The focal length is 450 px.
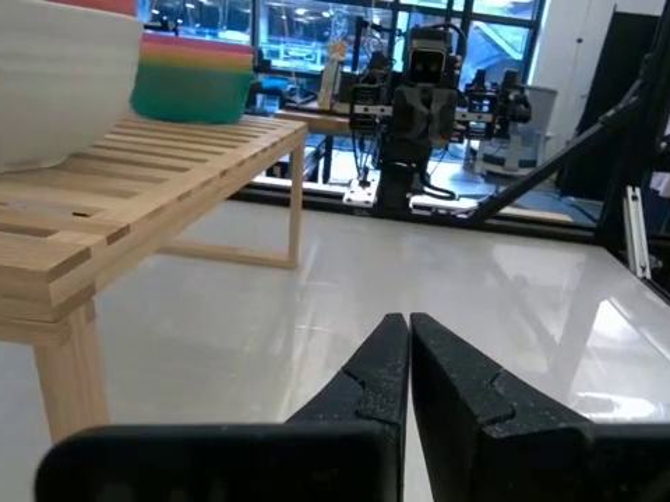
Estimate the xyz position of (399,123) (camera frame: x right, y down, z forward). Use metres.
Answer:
(0.083, -0.162, 0.568)

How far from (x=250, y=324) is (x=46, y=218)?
27.7cm

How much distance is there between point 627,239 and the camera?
0.670m

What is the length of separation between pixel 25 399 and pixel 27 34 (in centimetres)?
26.0

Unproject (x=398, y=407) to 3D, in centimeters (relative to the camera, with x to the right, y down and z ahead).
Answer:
(0.9, 2.2, 6.2)

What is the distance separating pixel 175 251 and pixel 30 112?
384 millimetres

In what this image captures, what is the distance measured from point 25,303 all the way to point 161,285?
0.365m

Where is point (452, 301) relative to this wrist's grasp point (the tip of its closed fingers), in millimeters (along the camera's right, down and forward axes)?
(118, 38, 401)

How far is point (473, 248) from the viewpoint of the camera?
672 mm

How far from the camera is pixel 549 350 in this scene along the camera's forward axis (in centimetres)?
43.3

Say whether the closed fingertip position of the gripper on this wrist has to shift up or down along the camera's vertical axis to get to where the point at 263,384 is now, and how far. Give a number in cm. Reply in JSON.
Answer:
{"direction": "down", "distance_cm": 8.4}

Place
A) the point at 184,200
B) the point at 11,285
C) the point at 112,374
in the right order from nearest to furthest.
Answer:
the point at 11,285
the point at 184,200
the point at 112,374

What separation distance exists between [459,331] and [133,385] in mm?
299

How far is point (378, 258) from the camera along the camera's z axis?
0.607m

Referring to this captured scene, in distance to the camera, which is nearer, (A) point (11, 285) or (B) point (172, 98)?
(A) point (11, 285)

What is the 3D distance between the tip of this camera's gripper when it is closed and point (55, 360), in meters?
0.119

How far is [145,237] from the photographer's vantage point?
192 mm

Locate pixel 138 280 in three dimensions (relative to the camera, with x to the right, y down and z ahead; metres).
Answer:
(-0.211, 0.033, 0.501)

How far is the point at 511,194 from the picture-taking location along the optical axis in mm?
729

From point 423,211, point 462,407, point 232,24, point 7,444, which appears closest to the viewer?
point 462,407

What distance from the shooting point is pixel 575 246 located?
73.2 centimetres

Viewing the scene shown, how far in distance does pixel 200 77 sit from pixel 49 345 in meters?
0.300

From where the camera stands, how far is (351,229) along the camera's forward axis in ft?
2.303

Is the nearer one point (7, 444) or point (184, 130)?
point (7, 444)

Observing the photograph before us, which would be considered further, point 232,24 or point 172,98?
point 232,24

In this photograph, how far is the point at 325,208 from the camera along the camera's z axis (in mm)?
765

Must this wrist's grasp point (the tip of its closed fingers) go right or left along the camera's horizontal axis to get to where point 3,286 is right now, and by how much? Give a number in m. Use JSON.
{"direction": "left", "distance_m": 0.118}
